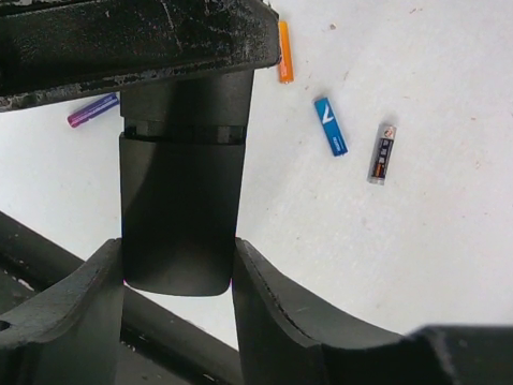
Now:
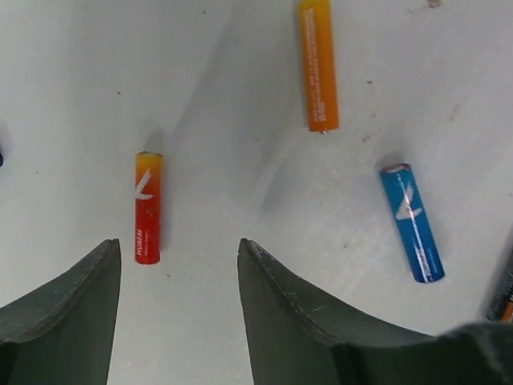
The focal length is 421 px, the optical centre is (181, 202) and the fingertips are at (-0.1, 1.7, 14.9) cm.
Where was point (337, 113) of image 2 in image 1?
[292, 73]
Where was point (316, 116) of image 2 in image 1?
[282, 74]
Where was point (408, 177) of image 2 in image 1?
[326, 103]
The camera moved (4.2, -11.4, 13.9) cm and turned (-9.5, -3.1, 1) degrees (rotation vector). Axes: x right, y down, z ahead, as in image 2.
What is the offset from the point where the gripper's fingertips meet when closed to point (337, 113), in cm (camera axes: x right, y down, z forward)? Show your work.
Match in image 1: (292, 73)
Lens distortion: small
Without the rotation = (292, 73) rotated by (9.5, 3.1, -1) degrees = (322, -14)
Shift in y = -14 - 113 = -127 px
Pixels from centre = -14 - 202 = -216 px
Depth = (focal length * move down - pixels from centre * move ahead) / shift = (421 * (-11.4) - (-216) * 13.9) / (-127) = (-4799.4 - (-3002.4)) / (-127) = -1797 / (-127) = 14.1 cm
Right of the camera = (x - centre x) * depth / focal length = (337 - 181) * 14.1 / 421 = 5.2 cm
Down from the camera = (y - centre y) * depth / focal length = (113 - 202) * 14.1 / 421 = -3.0 cm
Offset = (right, down, depth) - fingertips = (5.2, -3.0, 14.1) - (-0.1, 1.7, 14.9) = (5.3, -4.7, -0.8) cm
Would closing now pinch that exact spot? no
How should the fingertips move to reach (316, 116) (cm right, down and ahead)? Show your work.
Match in image 1: (282, 74)
Lens distortion: small
Without the rotation = (282, 74) rotated by (9.5, 3.1, -1) degrees = (311, -12)
Shift in y = -12 - 116 = -128 px
Pixels from centre = -12 - 202 = -214 px
Depth = (focal length * move down - pixels from centre * move ahead) / shift = (421 * (-11.4) - (-214) * 13.9) / (-128) = (-4799.4 - (-2974.6)) / (-128) = -1824.8 / (-128) = 14.3 cm
Right of the camera = (x - centre x) * depth / focal length = (316 - 181) * 14.3 / 421 = 4.6 cm
Down from the camera = (y - centre y) * depth / focal length = (116 - 202) * 14.3 / 421 = -2.9 cm
Offset = (right, down, depth) - fingertips = (4.6, -2.9, 14.3) - (-0.1, 1.7, 14.9) = (4.7, -4.6, -0.6) cm
Would closing now pinch that exact spot? no
